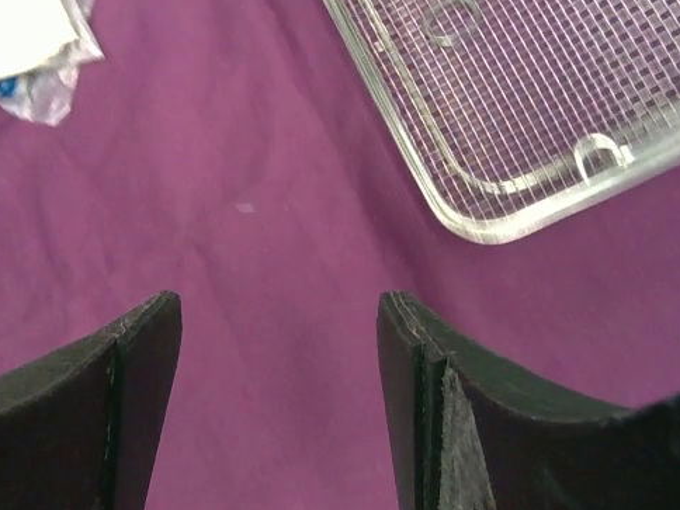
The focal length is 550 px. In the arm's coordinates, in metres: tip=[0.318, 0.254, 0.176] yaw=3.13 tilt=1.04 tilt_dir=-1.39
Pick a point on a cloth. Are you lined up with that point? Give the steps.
Cloth: pixel (224, 169)
Where the gripper would land if lowered vertically: (376, 306)
Error right in the image ≈ -0.089 m
Error up in the image ≈ 0.082 m
Image right, in the arm's axes = (cos(yaw), sin(yaw)) = (cos(3.13), sin(3.13)) = (-1.000, 0.012)
Image up, in the arm's axes = (-sin(yaw), cos(yaw)) = (-0.012, -1.000)
Move = error right × image right + error up × image up = -0.089 × (-1.000, 0.012) + 0.082 × (-0.012, -1.000) = (0.088, -0.083) m
Target = tip + move = (0.318, 0.254) + (0.088, -0.083) = (0.406, 0.171) m
Length of the move = √(0.088² + (-0.083)²) = 0.121 m
Lined up (within 0.02 m)? 0.121 ≥ 0.02, so no
